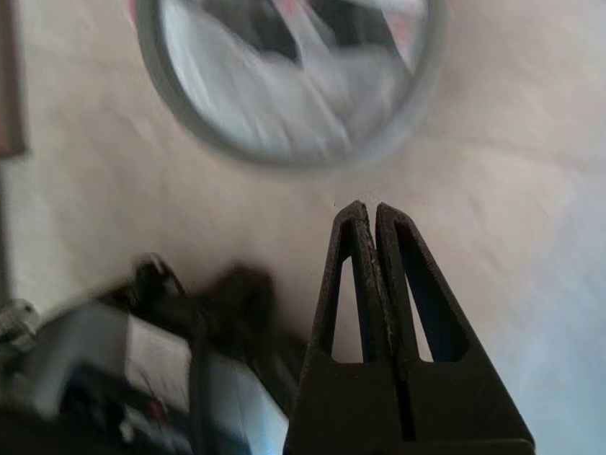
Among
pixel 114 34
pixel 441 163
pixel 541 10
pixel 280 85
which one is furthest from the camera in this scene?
pixel 114 34

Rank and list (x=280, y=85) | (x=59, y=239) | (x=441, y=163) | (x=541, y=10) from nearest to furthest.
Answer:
(x=280, y=85)
(x=541, y=10)
(x=441, y=163)
(x=59, y=239)

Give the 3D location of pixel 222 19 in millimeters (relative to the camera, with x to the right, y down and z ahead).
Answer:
(-73, -192, 436)

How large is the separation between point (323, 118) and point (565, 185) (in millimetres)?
351

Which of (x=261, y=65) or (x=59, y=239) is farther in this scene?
(x=59, y=239)

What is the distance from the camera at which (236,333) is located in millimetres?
550

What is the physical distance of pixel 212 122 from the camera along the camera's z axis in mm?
423

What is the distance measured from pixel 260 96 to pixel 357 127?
0.10 m

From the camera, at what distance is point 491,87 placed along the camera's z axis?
1.838ft

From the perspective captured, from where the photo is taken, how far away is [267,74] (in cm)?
42.4

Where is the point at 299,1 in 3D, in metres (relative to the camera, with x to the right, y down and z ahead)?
(-0.003, -0.214, 0.445)

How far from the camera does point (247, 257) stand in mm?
765

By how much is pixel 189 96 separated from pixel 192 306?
0.26m

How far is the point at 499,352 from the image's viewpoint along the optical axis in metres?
0.65

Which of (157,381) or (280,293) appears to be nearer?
(157,381)

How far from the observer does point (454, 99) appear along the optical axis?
58.1cm

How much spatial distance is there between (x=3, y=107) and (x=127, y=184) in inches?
10.06

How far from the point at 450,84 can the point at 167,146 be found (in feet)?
1.48

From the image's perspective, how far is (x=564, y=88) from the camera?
1.736ft

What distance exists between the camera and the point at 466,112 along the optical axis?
22.81 inches

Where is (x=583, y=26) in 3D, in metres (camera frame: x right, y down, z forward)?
(0.319, -0.229, 0.505)

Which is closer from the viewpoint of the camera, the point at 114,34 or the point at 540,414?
the point at 540,414

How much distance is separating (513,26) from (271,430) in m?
0.55
